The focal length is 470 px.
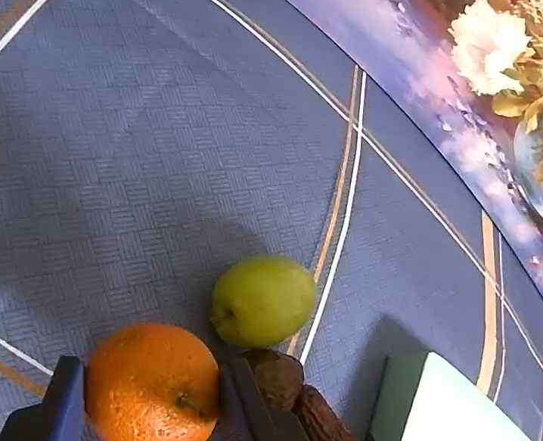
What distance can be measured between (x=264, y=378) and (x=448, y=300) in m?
0.212

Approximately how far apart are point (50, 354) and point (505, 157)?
401mm

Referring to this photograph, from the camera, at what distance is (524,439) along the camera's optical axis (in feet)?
1.161

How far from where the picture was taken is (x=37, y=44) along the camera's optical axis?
0.177m

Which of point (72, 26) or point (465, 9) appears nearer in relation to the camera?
point (72, 26)

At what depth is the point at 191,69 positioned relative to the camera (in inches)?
9.10

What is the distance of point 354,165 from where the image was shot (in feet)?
0.978

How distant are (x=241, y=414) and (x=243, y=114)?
18.0 cm

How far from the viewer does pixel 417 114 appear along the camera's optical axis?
0.375 meters

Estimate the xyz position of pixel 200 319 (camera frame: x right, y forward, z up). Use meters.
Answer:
(-0.030, 0.194, -0.042)

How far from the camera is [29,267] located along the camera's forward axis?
15.2cm

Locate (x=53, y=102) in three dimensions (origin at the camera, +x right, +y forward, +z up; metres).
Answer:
(-0.089, 0.175, 0.051)

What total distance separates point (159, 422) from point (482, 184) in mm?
398

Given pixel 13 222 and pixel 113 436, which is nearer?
pixel 113 436

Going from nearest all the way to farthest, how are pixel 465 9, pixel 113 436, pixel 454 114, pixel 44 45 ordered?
1. pixel 113 436
2. pixel 44 45
3. pixel 465 9
4. pixel 454 114

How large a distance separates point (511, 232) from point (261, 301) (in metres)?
0.381

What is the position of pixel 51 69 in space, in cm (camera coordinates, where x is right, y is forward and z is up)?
(-9.3, 17.9, 6.8)

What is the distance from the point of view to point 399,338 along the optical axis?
0.285 meters

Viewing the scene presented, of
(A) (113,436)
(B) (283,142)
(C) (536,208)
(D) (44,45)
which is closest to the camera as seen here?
(A) (113,436)

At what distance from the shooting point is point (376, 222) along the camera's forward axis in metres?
0.297

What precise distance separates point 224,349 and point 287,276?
0.043m

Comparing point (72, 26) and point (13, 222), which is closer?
point (13, 222)

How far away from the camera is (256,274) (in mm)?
186
